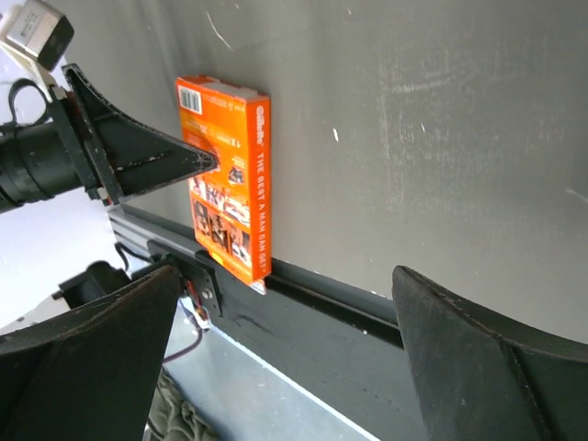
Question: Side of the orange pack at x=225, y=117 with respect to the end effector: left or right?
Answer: left

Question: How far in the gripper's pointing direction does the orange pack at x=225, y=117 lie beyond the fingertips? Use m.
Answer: 0.163

